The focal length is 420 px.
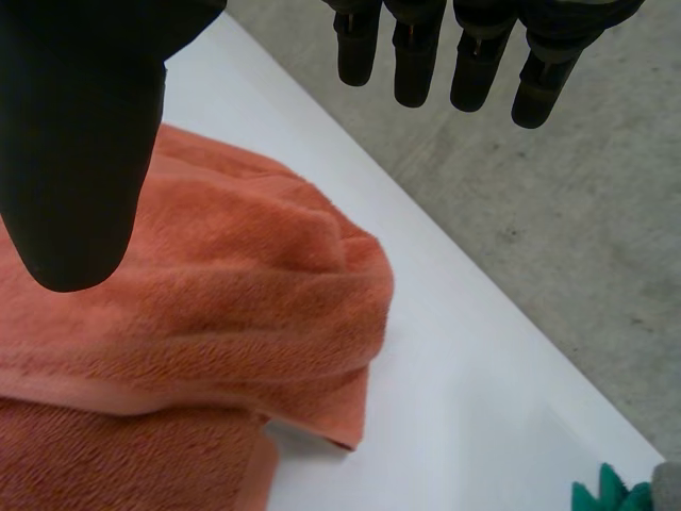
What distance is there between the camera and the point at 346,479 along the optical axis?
26.0 cm

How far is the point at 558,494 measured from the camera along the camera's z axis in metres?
0.369

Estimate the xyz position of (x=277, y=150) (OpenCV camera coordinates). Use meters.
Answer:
(-0.081, -0.138, 0.572)

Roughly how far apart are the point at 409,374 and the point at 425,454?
0.238 ft

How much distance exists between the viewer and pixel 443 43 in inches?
25.90

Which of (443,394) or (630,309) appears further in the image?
(630,309)

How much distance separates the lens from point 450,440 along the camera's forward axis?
0.340 metres

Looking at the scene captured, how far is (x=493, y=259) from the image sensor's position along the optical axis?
66.6 centimetres

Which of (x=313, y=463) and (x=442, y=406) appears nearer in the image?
(x=313, y=463)

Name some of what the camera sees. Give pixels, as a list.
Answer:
- teal cloth [605, 496]
- orange towel [213, 320]

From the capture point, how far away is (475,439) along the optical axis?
1.179 feet

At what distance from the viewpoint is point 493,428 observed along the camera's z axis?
384 mm

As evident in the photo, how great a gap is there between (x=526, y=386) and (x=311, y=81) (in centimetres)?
64.2

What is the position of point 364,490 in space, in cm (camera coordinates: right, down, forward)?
(1.7, 15.0, 26.2)

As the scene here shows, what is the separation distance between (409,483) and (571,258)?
45.8 cm

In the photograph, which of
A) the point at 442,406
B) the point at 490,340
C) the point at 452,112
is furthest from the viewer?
the point at 452,112

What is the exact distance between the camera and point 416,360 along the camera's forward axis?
392mm

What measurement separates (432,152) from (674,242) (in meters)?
0.354
